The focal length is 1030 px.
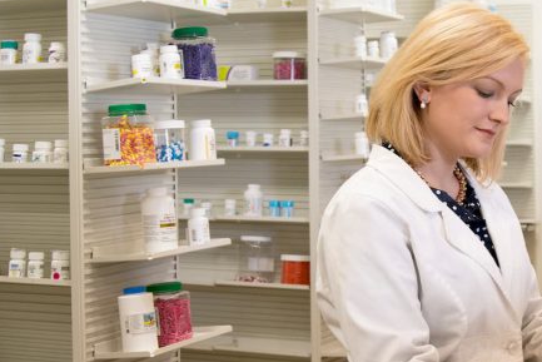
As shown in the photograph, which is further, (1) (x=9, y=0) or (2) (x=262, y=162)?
(2) (x=262, y=162)

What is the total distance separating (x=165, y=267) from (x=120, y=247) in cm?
27

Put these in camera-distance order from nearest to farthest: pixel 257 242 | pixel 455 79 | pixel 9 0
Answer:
pixel 455 79, pixel 9 0, pixel 257 242

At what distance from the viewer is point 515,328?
1.99 metres

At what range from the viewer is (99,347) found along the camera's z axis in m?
3.41

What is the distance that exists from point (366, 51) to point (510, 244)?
9.44ft

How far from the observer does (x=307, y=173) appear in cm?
492

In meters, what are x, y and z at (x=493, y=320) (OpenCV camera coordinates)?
(0.43, 0.27, 1.94)

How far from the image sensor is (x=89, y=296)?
3.40 metres

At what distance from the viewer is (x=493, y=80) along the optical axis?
191 centimetres

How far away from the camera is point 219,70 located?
4.98 m

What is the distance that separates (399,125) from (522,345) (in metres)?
0.56

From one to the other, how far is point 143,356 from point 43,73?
1.01 metres

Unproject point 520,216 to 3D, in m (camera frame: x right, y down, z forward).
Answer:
(1.64, 0.23, 6.67)

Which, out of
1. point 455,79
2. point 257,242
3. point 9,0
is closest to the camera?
point 455,79

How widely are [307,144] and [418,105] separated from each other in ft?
9.27

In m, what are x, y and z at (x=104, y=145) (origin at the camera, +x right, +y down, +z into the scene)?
(-0.52, -0.11, 3.37)

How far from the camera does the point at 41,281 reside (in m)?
3.44

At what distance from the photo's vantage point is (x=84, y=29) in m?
3.37

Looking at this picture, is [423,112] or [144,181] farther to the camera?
[144,181]

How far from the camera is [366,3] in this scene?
4669 millimetres

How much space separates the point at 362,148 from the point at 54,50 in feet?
5.97

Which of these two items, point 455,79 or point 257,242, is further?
point 257,242
